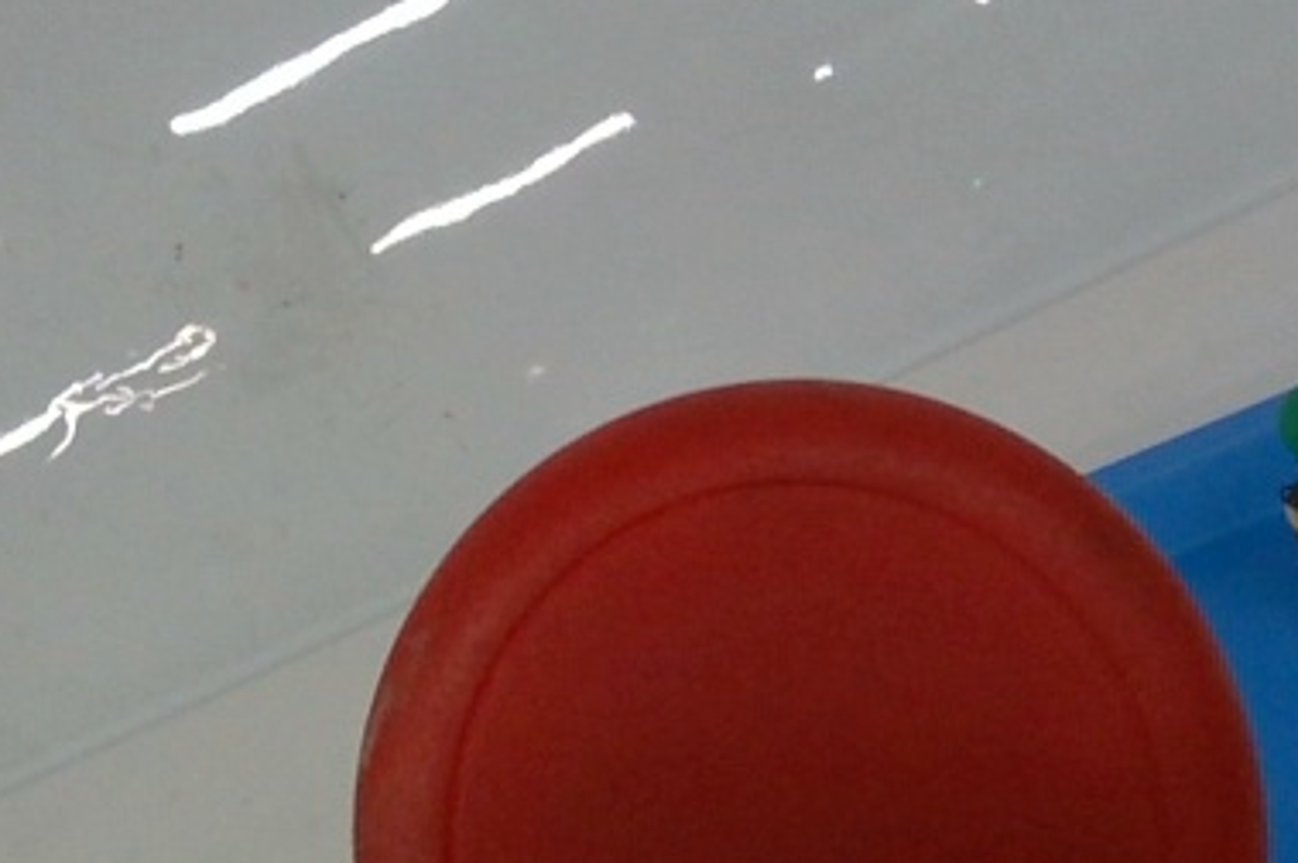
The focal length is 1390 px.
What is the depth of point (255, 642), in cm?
65.5
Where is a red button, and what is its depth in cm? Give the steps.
Position in the image: (809, 799)
Opposite edges: (354, 809), (1265, 809)
Span in the image = 1265 - 354 = 911 px
Real span: about 4.3 cm
Distance from the camera = focal length * real span / span in the image = 1390 * 4.3 / 911 = 6.6 cm
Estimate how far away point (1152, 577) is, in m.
0.065
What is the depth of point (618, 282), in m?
0.610
